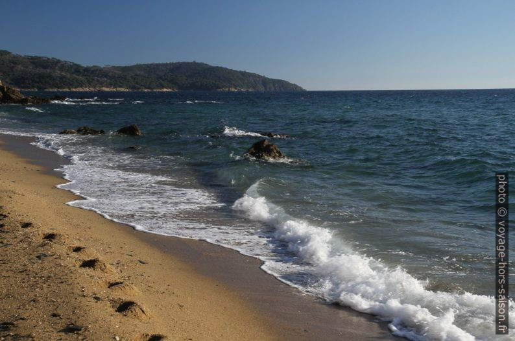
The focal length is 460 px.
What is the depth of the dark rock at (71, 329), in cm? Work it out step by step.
Endpoints: (60, 329), (83, 330)
Physical size ≈ 19.9 cm
Size in pixels = √((83 − 60)² + (330 − 329)²) = 23 px
Distance from the camera = focal length × physical size ÷ size in pixels = 460 × 19.9 ÷ 23 = 398.0 cm
